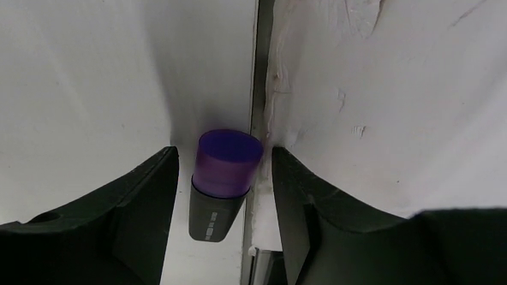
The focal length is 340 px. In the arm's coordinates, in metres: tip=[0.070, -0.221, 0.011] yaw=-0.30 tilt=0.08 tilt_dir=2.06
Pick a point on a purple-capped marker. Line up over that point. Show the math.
Purple-capped marker: pixel (229, 155)
Where the gripper would land: (222, 154)
Offset right in the image ≈ 0.004 m
Offset up in the image ≈ 0.017 m
Image right, in the arm's axes = (cos(yaw), sin(yaw)) = (cos(-0.30), sin(-0.30)) = (0.955, -0.296)
Image up, in the arm's axes = (-sin(yaw), cos(yaw)) = (0.296, 0.955)
Move = offset right * image right + offset up * image up = 0.004 * (0.955, -0.296) + 0.017 * (0.296, 0.955) = (0.009, 0.015) m
New position = tip + move = (0.070, -0.221) + (0.009, 0.015) = (0.079, -0.206) m
Distance to move = sqrt(0.009^2 + 0.015^2) = 0.017 m
Lined up before the move (within 0.02 m)? 0.017 < 0.02, so yes
